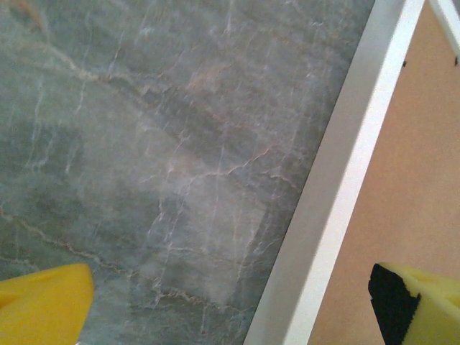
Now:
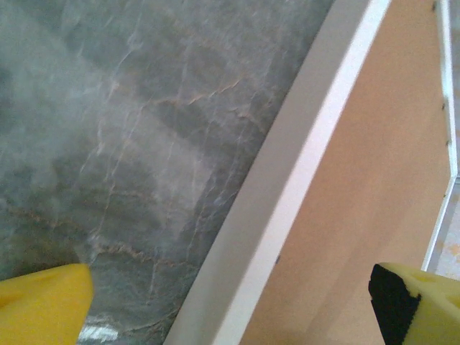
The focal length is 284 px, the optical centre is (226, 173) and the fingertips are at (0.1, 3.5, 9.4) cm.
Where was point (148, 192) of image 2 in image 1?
[197, 247]
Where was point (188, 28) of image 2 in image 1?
[224, 117]
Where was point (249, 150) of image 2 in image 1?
[282, 204]
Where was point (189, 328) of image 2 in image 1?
out of view
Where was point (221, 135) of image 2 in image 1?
[256, 195]
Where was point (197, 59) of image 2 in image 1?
[232, 138]
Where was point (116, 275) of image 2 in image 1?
[174, 316]
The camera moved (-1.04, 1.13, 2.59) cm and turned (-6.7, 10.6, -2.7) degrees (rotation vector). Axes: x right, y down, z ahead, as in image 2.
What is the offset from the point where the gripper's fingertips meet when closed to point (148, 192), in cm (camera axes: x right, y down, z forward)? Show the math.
In image 1: (197, 247)
Lens distortion: small
With the camera's turn undone = (197, 247) rotated by (6.7, -10.6, 2.7) degrees = (141, 212)
Parallax in y = 212 - 192 = 20 px
Pixels from centre = 212 - 173 = 39 px
Depth = (focal length * move down - pixels from centre * move ahead) / parallax = (284 * 1.13 - 39 * 2.59) / 20 = (320.92 - 101.01) / 20 = 219.91 / 20 = 11.0 cm
Right of the camera = (x - centre x) * depth / focal length = (148 - 226) * 11.0 / 284 = -3.0 cm
Down from the camera = (y - centre y) * depth / focal length = (192 - 173) * 11.0 / 284 = 0.7 cm
From the fingertips = (right, down, depth) - fingertips = (-3.0, 0.7, 11.0) - (0.1, 3.5, 9.4) = (-3.1, -2.8, 1.6) cm
If I closed now, would that point be between the fingertips? no
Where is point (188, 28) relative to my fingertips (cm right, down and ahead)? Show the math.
In image 1: (224, 117)
Lens distortion: small
With the camera's turn undone = (224, 117) rotated by (6.7, -10.6, 2.7) degrees = (173, 79)
Parallax in y = 79 - 28 = 51 px
Pixels from centre = 79 - 173 = -94 px
Depth = (focal length * move down - pixels from centre * move ahead) / parallax = (284 * 1.13 - (-94) * 2.59) / 51 = (320.92 - (-243.46)) / 51 = 564.38 / 51 = 11.1 cm
Right of the camera = (x - centre x) * depth / focal length = (188 - 226) * 11.1 / 284 = -1.5 cm
Down from the camera = (y - centre y) * depth / focal length = (28 - 173) * 11.1 / 284 = -5.7 cm
From the fingertips = (right, down, depth) - fingertips = (-1.5, -5.7, 11.1) - (0.1, 3.5, 9.4) = (-1.6, -9.2, 1.7) cm
If I closed now, would that point be between the fingertips? no
